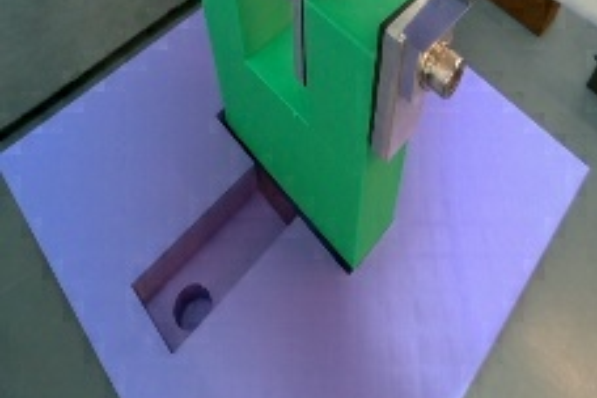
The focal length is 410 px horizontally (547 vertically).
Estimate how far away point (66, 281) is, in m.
0.189
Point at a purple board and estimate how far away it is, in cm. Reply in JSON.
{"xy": [312, 383], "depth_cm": 17.4}
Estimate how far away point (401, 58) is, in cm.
11.4
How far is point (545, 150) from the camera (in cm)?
23.2
